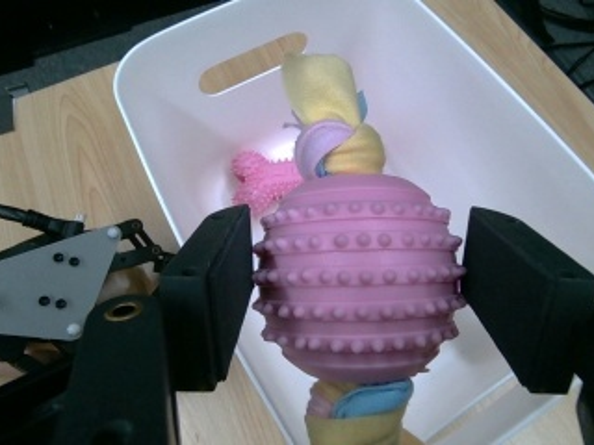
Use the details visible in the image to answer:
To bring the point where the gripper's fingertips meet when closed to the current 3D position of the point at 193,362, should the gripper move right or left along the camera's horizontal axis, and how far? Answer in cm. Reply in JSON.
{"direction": "left", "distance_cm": 3.6}

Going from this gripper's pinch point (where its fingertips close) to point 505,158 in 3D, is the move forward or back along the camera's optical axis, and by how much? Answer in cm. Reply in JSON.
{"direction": "forward", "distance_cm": 11.2}

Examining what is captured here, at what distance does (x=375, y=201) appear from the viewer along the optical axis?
8.9cm

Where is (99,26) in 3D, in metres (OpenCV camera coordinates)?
(-0.614, -0.613, 1.298)

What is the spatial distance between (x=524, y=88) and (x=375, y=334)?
39.3 centimetres

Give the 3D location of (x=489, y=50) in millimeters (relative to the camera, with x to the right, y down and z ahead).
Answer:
(197, -176, 398)

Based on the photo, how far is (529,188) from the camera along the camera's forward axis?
21.7 centimetres

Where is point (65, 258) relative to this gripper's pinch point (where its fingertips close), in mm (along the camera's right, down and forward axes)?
(-128, 9, 90)

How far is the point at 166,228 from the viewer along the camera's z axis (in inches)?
13.66

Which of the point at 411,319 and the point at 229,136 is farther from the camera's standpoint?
the point at 229,136

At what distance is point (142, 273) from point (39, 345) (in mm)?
101

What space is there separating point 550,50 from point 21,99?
139.2 centimetres

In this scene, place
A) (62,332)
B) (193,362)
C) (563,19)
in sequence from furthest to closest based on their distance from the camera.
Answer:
(563,19), (62,332), (193,362)

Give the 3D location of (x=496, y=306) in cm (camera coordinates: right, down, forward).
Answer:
(4.5, 1.9, 8.7)

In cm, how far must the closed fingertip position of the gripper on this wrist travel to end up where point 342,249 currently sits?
2.7

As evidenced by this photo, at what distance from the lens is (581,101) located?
37.0 cm

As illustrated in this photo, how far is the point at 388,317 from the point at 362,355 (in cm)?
1.0

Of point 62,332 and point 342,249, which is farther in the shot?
point 62,332

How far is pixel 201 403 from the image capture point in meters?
0.29

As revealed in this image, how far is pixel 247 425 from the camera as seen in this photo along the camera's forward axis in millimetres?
283

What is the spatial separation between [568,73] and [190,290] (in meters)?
1.46

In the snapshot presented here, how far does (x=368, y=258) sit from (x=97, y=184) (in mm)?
342

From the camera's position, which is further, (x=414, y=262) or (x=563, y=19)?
(x=563, y=19)

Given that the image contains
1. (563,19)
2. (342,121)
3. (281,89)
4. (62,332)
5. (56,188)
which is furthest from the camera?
(563,19)

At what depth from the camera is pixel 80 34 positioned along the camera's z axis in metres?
1.30

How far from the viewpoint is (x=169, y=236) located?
34.4cm

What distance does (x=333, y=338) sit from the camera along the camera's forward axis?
0.279 feet
